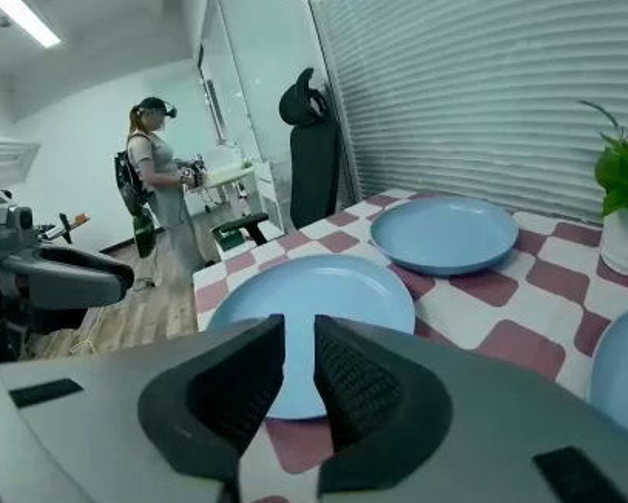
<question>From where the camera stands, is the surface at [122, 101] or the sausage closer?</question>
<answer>not visible</answer>
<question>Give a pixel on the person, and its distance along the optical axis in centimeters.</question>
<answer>[153, 185], 128 centimeters</answer>
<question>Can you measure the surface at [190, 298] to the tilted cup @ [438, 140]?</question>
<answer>not in view</answer>
